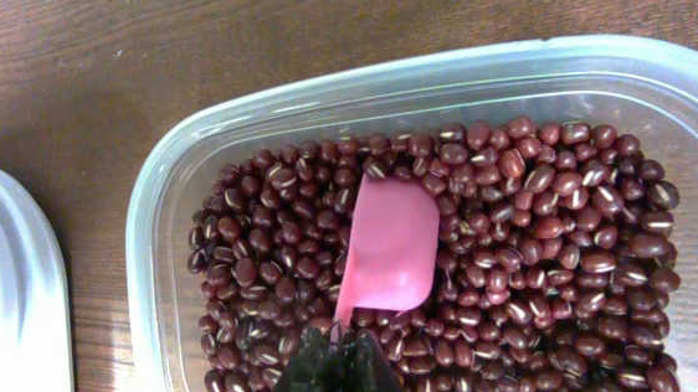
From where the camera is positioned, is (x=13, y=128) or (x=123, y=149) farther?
(x=13, y=128)

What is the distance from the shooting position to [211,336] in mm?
133

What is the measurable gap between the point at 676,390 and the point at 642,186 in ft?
0.170

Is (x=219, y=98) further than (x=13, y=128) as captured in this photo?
No

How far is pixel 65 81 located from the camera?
0.781ft

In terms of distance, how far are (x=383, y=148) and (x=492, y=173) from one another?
1.26 inches

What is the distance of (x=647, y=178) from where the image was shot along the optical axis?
99mm

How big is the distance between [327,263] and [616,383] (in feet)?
0.284

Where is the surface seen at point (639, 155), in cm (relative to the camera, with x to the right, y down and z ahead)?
(7.4, -1.0, 10.2)

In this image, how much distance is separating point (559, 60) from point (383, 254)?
6.3cm

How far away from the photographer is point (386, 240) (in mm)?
113

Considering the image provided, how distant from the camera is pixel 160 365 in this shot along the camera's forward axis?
122 mm

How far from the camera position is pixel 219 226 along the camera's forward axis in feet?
0.422

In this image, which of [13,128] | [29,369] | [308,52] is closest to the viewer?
[308,52]

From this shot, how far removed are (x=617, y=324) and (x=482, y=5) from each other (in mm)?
121

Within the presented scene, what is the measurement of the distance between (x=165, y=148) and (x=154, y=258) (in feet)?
0.112

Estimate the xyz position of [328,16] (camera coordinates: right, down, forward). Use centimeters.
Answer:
(-0.9, -7.9, 18.0)

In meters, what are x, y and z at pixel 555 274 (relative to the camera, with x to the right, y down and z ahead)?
(0.058, 0.022, 0.113)

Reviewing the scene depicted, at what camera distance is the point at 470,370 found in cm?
12.5

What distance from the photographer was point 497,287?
11.6 centimetres

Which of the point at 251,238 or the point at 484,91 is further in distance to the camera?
the point at 251,238

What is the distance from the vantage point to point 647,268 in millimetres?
103

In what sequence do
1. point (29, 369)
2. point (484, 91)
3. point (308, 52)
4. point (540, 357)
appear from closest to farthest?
point (484, 91), point (540, 357), point (308, 52), point (29, 369)
